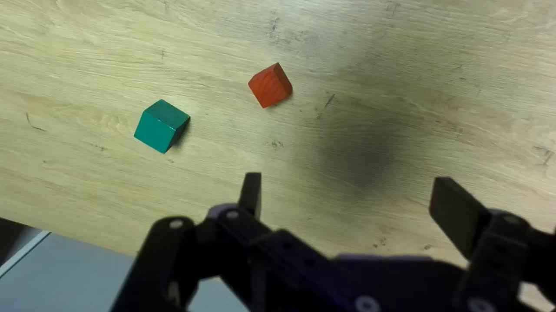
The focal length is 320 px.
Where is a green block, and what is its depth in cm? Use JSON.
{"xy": [163, 121], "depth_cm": 44.3}
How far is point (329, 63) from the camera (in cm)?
40.9
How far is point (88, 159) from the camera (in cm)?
56.0
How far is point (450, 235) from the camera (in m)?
0.141
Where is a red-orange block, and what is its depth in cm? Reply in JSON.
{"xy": [269, 82], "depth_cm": 39.8}
